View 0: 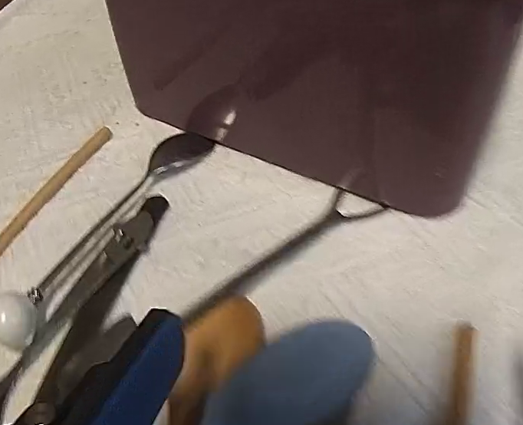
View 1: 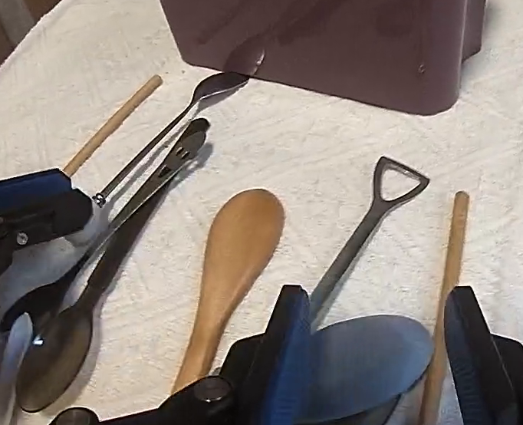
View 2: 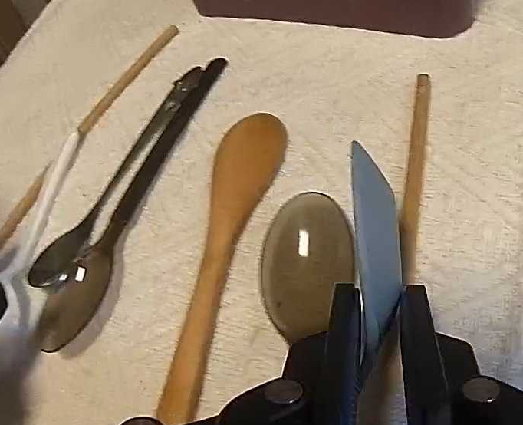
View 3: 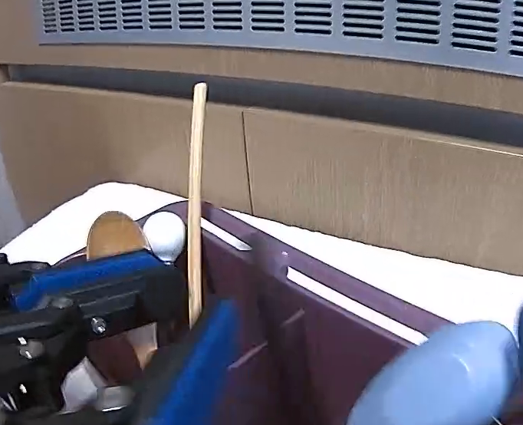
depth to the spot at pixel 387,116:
0.322 m
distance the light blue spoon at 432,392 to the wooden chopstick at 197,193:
0.134 m
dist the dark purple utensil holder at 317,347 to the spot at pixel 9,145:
0.652 m
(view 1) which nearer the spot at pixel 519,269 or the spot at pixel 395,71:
The spot at pixel 519,269
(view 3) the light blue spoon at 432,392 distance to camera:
0.125 m
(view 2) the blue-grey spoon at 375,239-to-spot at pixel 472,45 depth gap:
0.063 m
